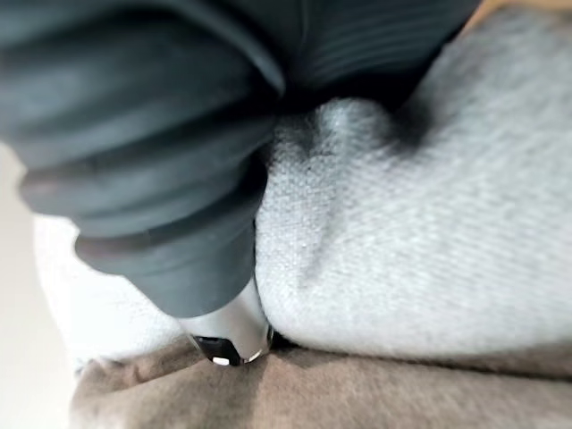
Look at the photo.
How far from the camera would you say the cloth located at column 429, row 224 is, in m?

0.077 metres.

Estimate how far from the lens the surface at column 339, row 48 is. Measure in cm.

5.8 centimetres.

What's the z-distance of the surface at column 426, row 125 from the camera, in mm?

79 millimetres.

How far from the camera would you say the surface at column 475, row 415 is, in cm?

6.4 centimetres.

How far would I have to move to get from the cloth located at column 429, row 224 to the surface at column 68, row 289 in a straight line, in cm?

12.0 centimetres.

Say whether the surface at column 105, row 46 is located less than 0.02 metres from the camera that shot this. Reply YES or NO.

NO.

